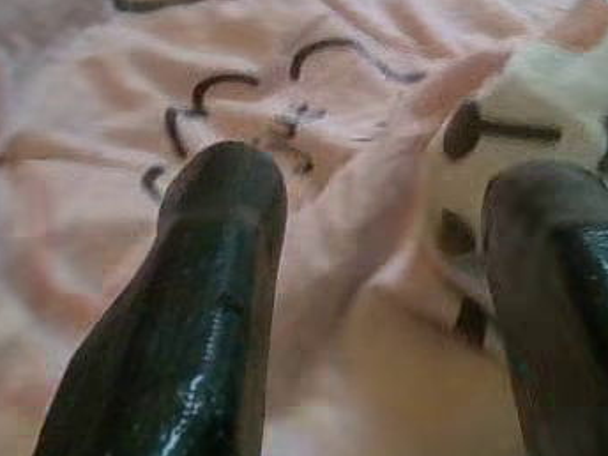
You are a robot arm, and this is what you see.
From the camera's viewpoint, the closer of the point at (87, 271) and the point at (299, 96) is the point at (87, 271).
Looking at the point at (122, 98) and the point at (592, 334), the one further back is the point at (122, 98).
The depth at the point at (368, 16) is 0.33 meters.
The camera is separated from the point at (412, 412) by 0.23 meters.
The point at (449, 257) appears at a camera distance of 0.21 meters.
